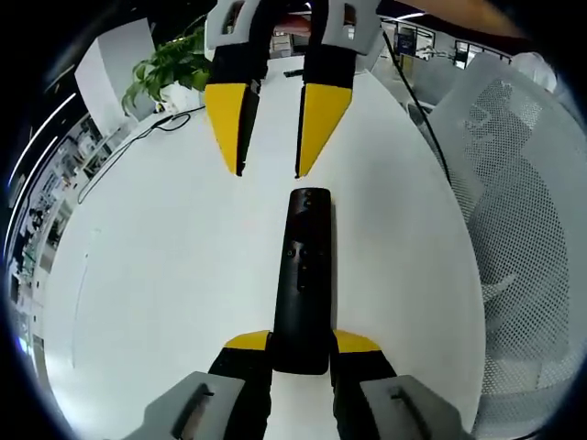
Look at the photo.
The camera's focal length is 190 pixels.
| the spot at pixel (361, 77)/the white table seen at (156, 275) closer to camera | white table seen at (156, 275) |
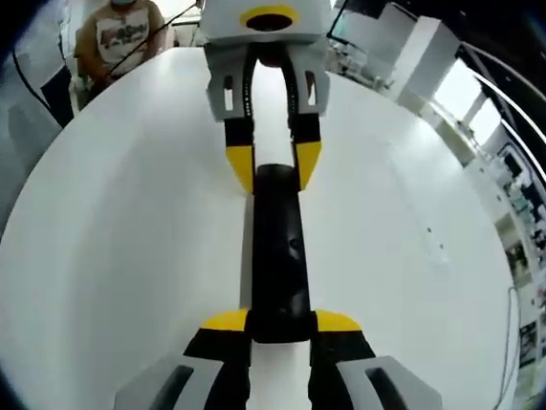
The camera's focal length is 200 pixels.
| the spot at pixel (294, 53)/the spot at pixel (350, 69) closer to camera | spot at pixel (294, 53) |
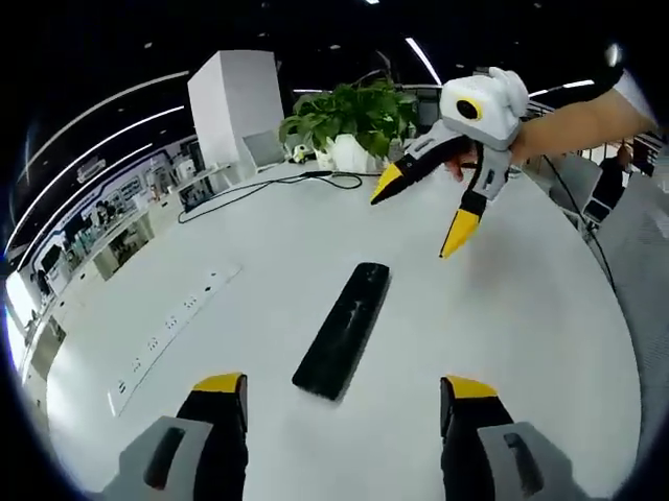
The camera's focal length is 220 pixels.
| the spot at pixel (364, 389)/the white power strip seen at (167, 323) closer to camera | spot at pixel (364, 389) |
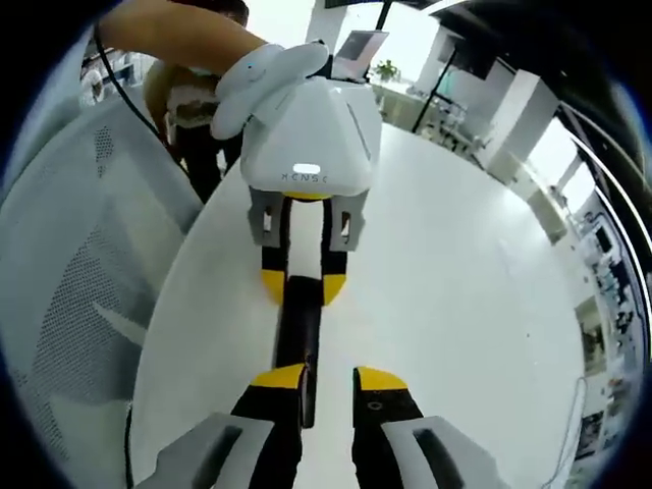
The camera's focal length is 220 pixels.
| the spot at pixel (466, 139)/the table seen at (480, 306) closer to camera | table seen at (480, 306) |
